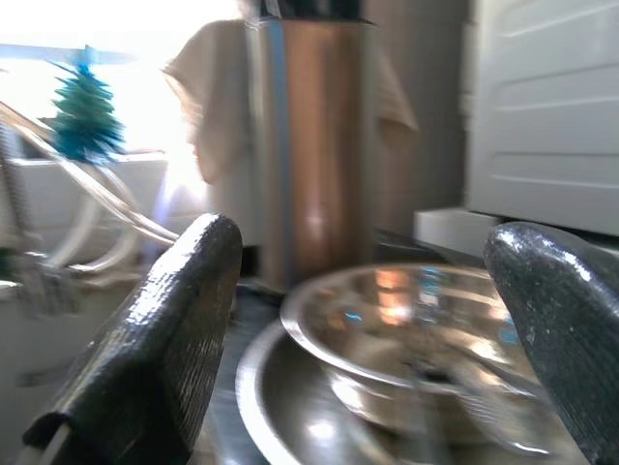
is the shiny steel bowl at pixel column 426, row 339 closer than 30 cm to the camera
yes

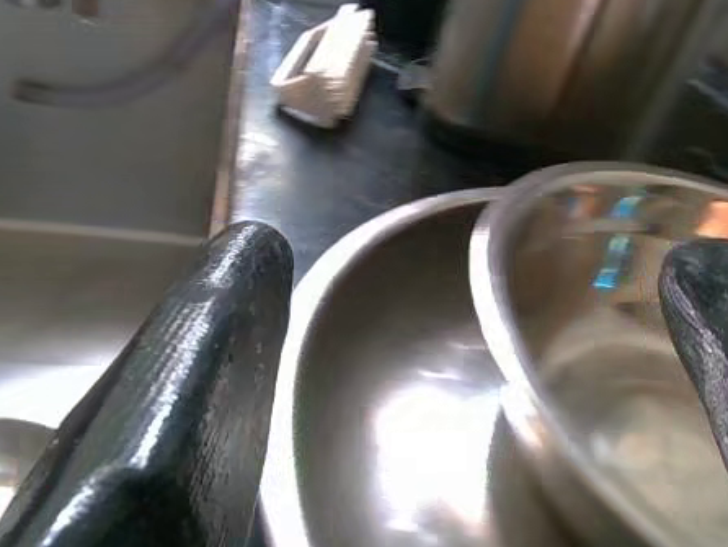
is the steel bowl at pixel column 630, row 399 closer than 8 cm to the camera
no

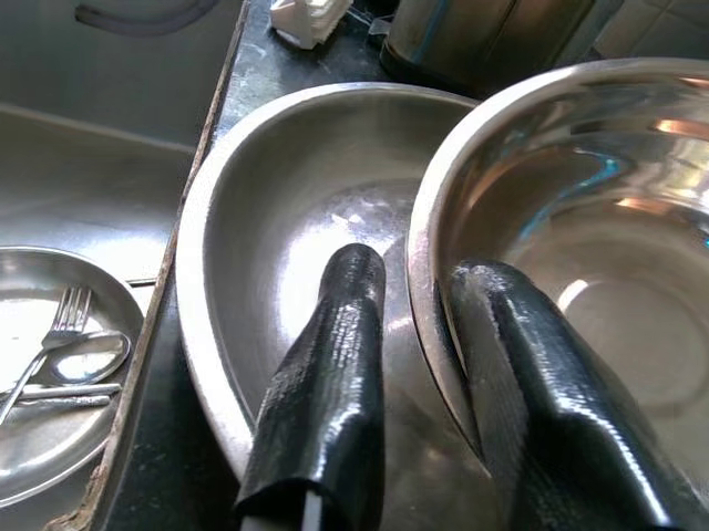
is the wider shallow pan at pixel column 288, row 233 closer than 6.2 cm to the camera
no

